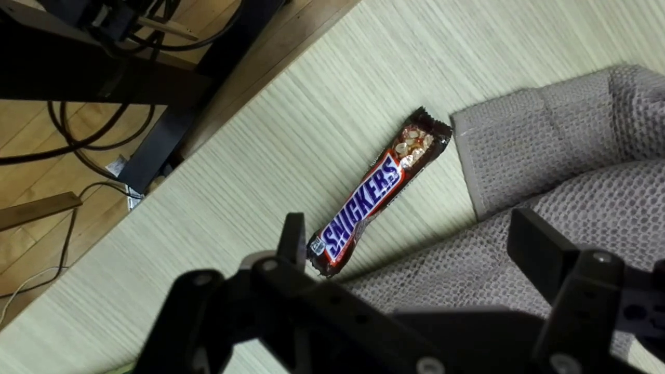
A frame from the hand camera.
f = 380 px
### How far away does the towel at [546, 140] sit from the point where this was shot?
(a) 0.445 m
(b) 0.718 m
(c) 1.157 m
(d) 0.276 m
(d) 0.276 m

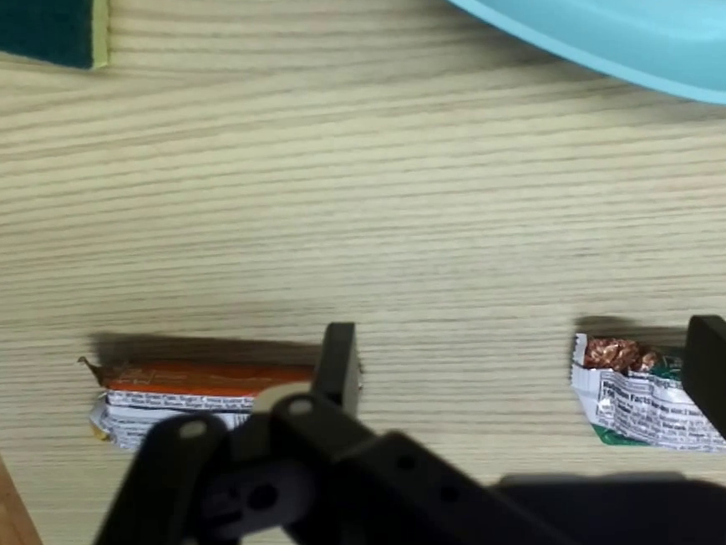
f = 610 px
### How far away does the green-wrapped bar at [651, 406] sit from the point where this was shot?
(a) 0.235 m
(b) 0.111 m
(a) 0.235 m

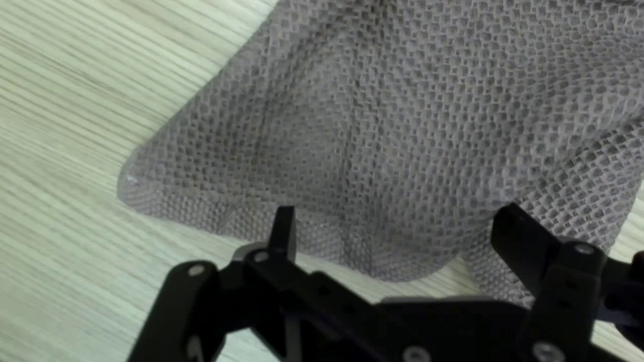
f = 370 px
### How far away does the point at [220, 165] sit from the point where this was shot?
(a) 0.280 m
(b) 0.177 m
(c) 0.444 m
(b) 0.177 m

